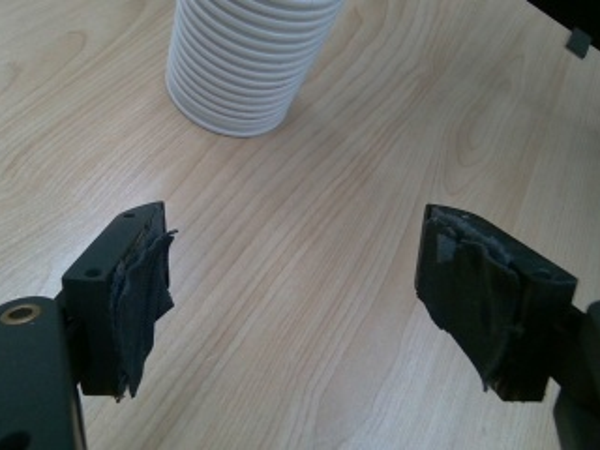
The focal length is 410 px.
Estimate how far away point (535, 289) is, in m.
0.07
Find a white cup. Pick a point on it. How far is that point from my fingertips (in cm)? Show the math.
Where the fingertips would meet: at (289, 232), depth: about 11.2 cm
White cup: at (246, 42), depth: about 17.0 cm
Ahead = object depth - fingertip depth = 17.0 - 11.2 = 5.8 cm
Right of the fingertips: about -1.3 cm
Down from the fingertips: about -7.9 cm
Distance = sqrt(ahead^2 + right^2 + down^2) = sqrt(5.8^2 + (-1.3)^2 + (-7.9)^2) = 9.9 cm
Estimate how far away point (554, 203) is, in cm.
27.5
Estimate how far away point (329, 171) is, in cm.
23.0
